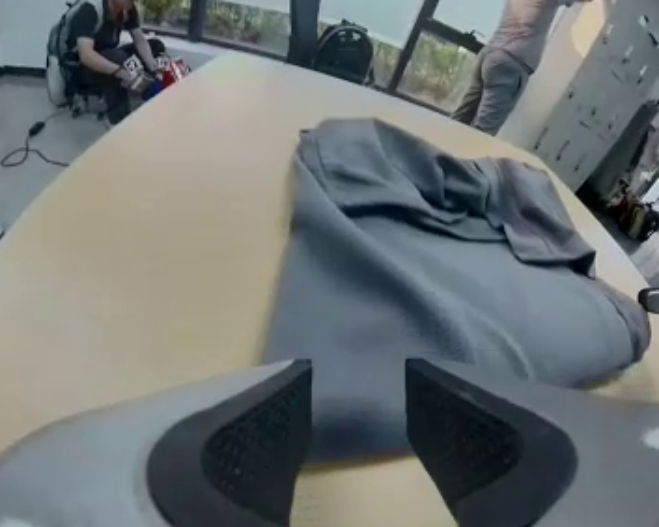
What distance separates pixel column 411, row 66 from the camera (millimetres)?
1866 mm
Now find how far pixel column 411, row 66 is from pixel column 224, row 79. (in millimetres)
2103 mm
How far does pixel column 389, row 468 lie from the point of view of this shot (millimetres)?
133 mm
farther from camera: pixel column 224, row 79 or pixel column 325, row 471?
pixel column 224, row 79
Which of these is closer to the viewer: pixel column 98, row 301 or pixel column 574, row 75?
pixel column 98, row 301
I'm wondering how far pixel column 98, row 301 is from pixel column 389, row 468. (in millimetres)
188 mm
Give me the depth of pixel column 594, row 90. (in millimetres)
1225 mm
